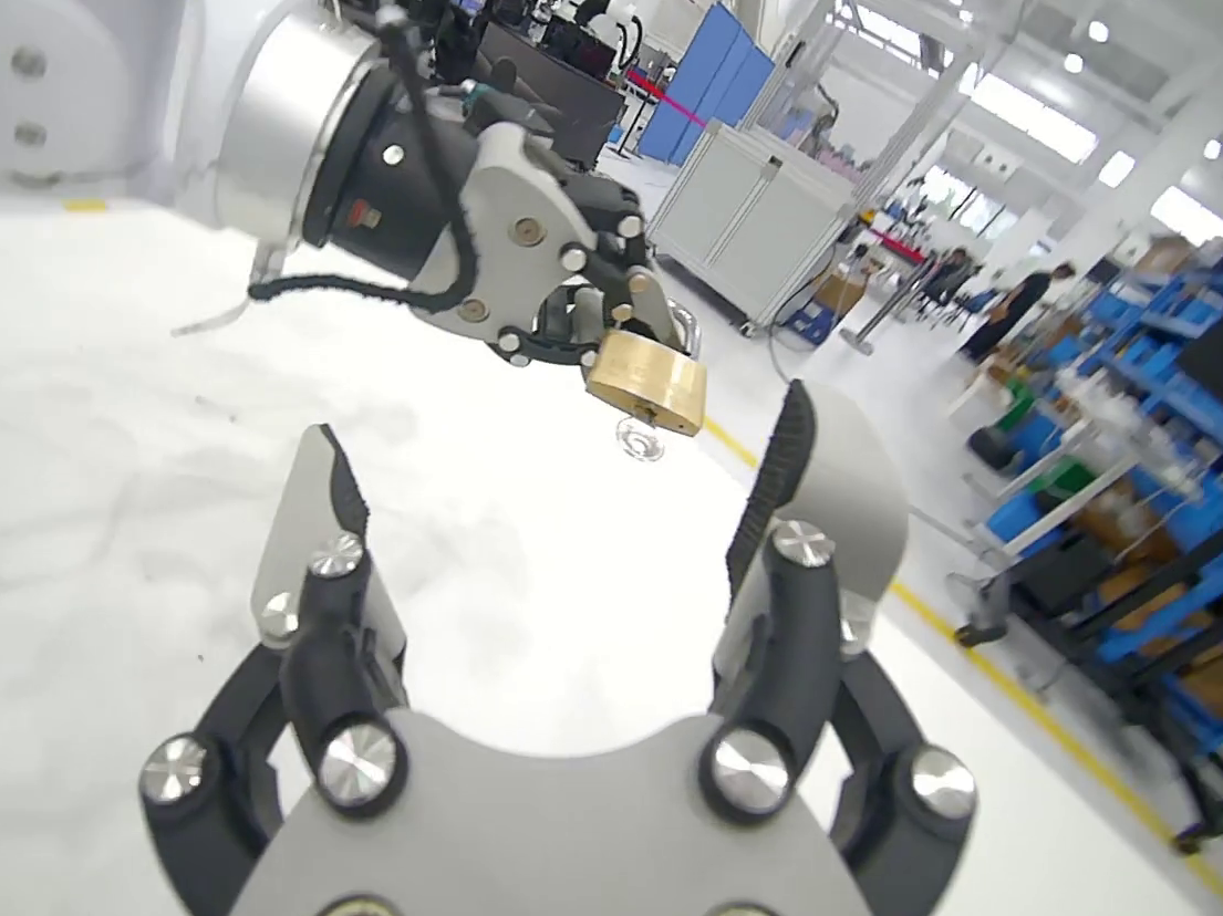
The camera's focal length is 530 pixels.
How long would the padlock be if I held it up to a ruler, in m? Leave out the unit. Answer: 0.045
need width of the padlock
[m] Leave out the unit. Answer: 0.029
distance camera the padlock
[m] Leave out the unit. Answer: 0.197
